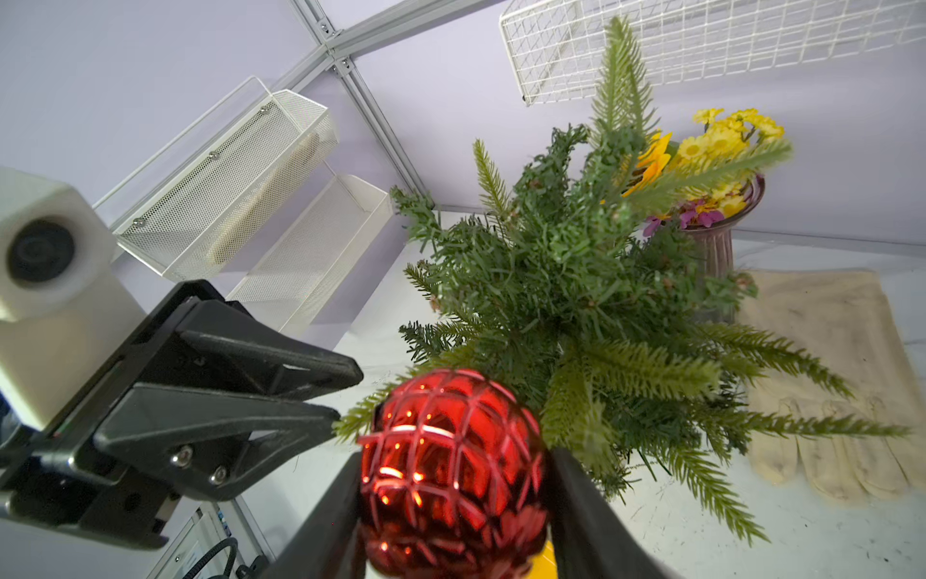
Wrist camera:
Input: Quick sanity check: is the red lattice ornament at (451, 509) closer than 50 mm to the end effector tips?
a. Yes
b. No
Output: a.
